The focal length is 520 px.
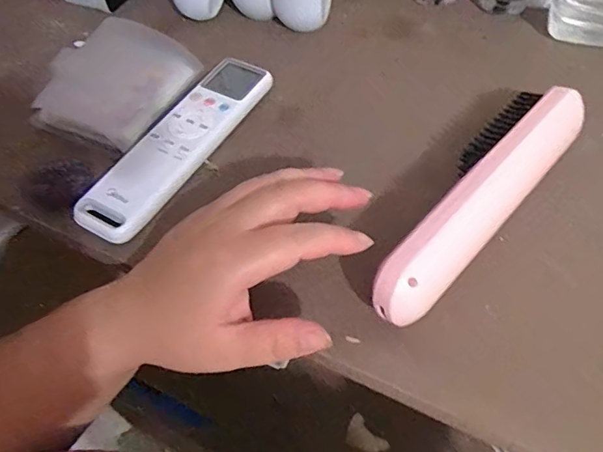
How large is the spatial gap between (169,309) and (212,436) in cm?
39.9

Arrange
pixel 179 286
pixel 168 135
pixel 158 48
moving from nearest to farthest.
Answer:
pixel 179 286 < pixel 168 135 < pixel 158 48

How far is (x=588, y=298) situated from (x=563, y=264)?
2.2cm

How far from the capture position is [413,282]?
0.253 meters

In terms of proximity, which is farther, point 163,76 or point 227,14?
point 227,14

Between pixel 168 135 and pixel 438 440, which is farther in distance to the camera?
pixel 438 440

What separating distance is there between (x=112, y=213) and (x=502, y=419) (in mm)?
256

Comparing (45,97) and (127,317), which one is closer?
(127,317)

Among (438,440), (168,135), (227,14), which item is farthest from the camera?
(438,440)

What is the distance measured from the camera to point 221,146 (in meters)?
0.368

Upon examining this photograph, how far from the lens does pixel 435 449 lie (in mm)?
567

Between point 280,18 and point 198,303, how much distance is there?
0.935 ft

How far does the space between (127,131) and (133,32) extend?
0.286 feet

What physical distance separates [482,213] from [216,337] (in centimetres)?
15.8

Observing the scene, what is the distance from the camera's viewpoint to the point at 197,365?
0.842 ft

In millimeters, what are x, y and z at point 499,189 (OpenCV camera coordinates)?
(111, -21, 291)

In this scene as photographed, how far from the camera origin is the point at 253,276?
0.249 metres

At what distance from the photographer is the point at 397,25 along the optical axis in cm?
43.9

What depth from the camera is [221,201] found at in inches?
10.92

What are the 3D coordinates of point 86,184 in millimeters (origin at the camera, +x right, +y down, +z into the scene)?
(-138, -27, 332)

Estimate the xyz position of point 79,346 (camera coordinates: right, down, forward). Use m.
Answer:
(-0.121, 0.066, 0.282)

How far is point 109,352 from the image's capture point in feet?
0.893

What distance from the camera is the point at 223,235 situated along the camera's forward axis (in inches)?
10.10
